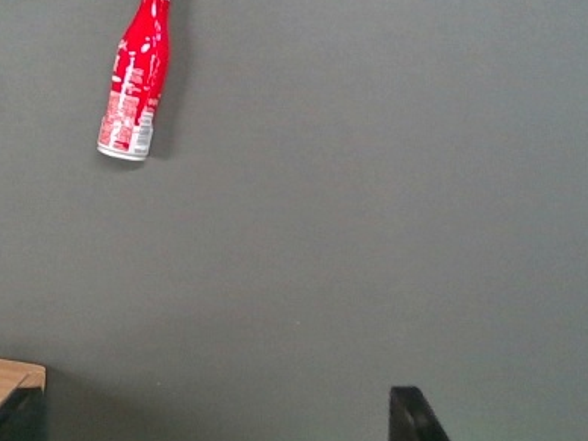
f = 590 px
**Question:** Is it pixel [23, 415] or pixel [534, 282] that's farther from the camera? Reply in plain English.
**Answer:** Of pixel [23, 415] and pixel [534, 282], the one sitting further away is pixel [534, 282].

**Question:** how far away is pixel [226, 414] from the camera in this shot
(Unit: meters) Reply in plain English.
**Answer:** The depth of pixel [226, 414] is 0.673 meters.

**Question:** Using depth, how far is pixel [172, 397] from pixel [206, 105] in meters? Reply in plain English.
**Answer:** A straight line from pixel [172, 397] to pixel [206, 105] would be 0.334 meters long.

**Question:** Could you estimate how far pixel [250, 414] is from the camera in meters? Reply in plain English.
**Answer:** The distance from the camera to pixel [250, 414] is 0.675 meters.

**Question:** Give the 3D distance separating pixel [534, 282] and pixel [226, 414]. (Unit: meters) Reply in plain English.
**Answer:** The vector from pixel [534, 282] to pixel [226, 414] has a length of 0.373 meters.

